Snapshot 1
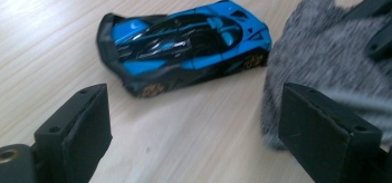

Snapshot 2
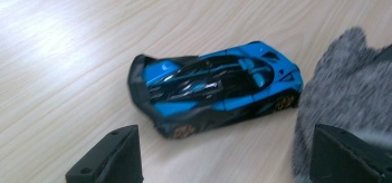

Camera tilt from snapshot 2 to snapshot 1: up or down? down
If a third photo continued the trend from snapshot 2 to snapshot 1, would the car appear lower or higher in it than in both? higher
